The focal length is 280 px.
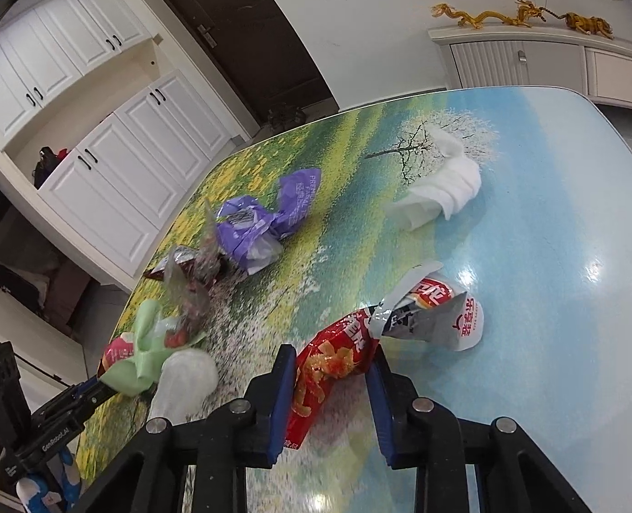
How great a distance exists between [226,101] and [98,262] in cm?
155.5

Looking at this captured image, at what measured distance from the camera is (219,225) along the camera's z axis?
0.207m

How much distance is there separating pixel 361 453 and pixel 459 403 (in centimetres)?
5.0

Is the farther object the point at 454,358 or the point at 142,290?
the point at 142,290

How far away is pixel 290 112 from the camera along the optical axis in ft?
5.743

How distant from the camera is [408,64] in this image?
1073 millimetres

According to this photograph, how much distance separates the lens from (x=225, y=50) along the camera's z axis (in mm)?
1748

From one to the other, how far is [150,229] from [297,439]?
1861 mm

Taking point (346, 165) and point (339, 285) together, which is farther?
point (346, 165)

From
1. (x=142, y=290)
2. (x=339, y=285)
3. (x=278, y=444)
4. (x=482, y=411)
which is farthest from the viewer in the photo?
(x=142, y=290)

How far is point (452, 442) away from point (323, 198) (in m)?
0.210

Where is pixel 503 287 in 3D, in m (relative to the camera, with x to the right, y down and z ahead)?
(0.094, 0.014, 0.118)

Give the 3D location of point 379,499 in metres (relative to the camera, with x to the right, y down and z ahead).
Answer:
(0.026, 0.104, 0.085)

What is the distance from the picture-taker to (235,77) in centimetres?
196.0

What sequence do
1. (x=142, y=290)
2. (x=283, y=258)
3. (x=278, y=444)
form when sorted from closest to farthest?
(x=278, y=444), (x=283, y=258), (x=142, y=290)

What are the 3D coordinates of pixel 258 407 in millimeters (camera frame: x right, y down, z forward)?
(-18, 46, 76)

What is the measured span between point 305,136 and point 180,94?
208.3 cm

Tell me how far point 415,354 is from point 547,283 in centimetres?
7.9

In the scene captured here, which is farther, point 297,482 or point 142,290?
point 142,290

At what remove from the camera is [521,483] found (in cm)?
3.6

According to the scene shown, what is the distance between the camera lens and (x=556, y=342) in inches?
3.45

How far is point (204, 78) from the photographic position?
177.3cm

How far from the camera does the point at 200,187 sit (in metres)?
0.456
